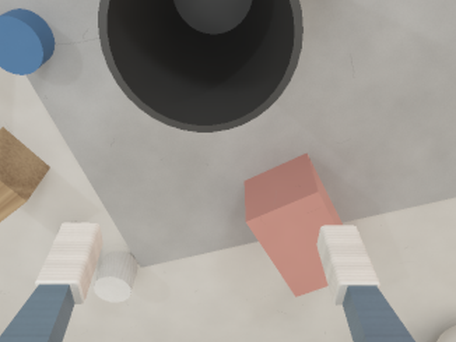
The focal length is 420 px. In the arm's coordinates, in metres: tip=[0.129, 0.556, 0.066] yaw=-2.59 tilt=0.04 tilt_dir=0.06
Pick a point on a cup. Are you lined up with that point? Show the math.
Cup: pixel (200, 24)
Where the gripper would land: (223, 65)
Offset right in the image ≈ -0.013 m
Offset up in the image ≈ 0.025 m
Image right, in the arm's axes = (cos(yaw), sin(yaw)) = (cos(-2.59), sin(-2.59)) = (-0.852, -0.524)
Image up, in the arm's axes = (-sin(yaw), cos(yaw)) = (0.524, -0.852)
Move = offset right × image right + offset up × image up = -0.013 × (-0.852, -0.524) + 0.025 × (0.524, -0.852) = (0.024, -0.014) m
Goal = tip + move = (0.129, 0.556) + (0.024, -0.014) = (0.153, 0.542) m
Length of the move = √(0.024² + (-0.014)²) = 0.028 m
Lined up (within 0.02 m)? 0.028 ≥ 0.02, so no
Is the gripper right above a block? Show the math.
Block: pixel (291, 221)
Where the gripper would land: (223, 65)
Offset right in the image ≈ 0.046 m
Offset up in the image ≈ -0.080 m
Image right, in the arm's axes = (cos(yaw), sin(yaw)) = (cos(-2.59), sin(-2.59)) = (-0.852, -0.524)
Image up, in the arm's axes = (-sin(yaw), cos(yaw)) = (0.524, -0.852)
Move = offset right × image right + offset up × image up = 0.046 × (-0.852, -0.524) + (-0.080) × (0.524, -0.852) = (-0.081, 0.044) m
Goal = tip + move = (0.129, 0.556) + (-0.081, 0.044) = (0.048, 0.600) m
Length of the move = √((-0.081)² + 0.044²) = 0.092 m
Lined up (within 0.02 m)? 0.092 ≥ 0.02, so no
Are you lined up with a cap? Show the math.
Cap: pixel (18, 41)
Where the gripper would land: (223, 65)
Offset right in the image ≈ -0.110 m
Offset up in the image ≈ 0.015 m
Image right, in the arm's axes = (cos(yaw), sin(yaw)) = (cos(-2.59), sin(-2.59)) = (-0.852, -0.524)
Image up, in the arm's axes = (-sin(yaw), cos(yaw)) = (0.524, -0.852)
Move = offset right × image right + offset up × image up = -0.110 × (-0.852, -0.524) + 0.015 × (0.524, -0.852) = (0.102, 0.045) m
Goal = tip + move = (0.129, 0.556) + (0.102, 0.045) = (0.231, 0.601) m
Length of the move = √(0.102² + 0.045²) = 0.111 m
Lined up (within 0.02 m)? 0.111 ≥ 0.02, so no
